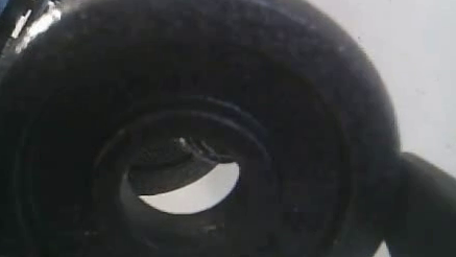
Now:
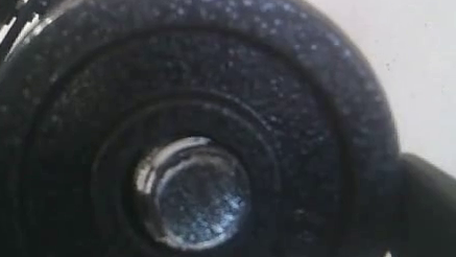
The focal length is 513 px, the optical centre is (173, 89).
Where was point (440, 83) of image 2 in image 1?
[403, 53]
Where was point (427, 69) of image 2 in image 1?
[391, 41]
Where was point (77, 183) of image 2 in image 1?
moved
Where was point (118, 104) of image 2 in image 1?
moved
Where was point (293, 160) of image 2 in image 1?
moved
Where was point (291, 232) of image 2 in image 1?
moved
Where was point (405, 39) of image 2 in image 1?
[372, 15]
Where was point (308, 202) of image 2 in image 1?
moved
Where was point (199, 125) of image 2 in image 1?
moved
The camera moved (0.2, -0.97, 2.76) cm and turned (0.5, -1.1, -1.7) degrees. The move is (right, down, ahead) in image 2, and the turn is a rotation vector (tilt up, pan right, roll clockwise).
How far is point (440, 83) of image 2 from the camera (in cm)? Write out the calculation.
In image 1: (403, 53)
Lens distortion: small
With the camera's turn undone = (403, 53) rotated by (-0.5, 1.1, 1.7) degrees = (416, 64)
Shift in x = 416 - 440 = -24 px
Pixels from centre = 416 - 173 = 243 px
Depth = (focal length * move right - pixels from centre * move ahead) / shift = (513 * 0.2 - 243 * 2.76) / (-24) = (102.6 - 670.68) / (-24) = -568.08 / (-24) = 23.7 cm
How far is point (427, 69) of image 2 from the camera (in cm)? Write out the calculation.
In image 1: (391, 41)
Lens distortion: small
With the camera's turn undone = (391, 41) rotated by (-0.5, 1.1, 1.7) degrees = (404, 52)
Shift in x = 404 - 427 = -23 px
Pixels from centre = 404 - 173 = 231 px
Depth = (focal length * move right - pixels from centre * move ahead) / shift = (513 * 0.2 - 231 * 2.76) / (-23) = (102.6 - 637.56) / (-23) = -534.96 / (-23) = 23.3 cm
